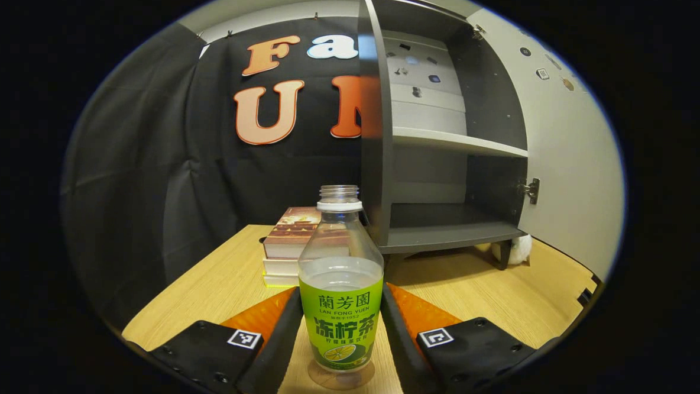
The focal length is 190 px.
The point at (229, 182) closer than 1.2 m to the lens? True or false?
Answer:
true
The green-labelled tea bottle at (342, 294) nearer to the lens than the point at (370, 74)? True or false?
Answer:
true
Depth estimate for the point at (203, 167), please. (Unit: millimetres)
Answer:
656 mm
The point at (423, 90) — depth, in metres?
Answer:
0.500 m
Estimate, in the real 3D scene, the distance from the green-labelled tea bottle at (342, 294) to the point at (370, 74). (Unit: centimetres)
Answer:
44.4 cm
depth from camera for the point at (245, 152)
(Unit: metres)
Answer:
0.690 m
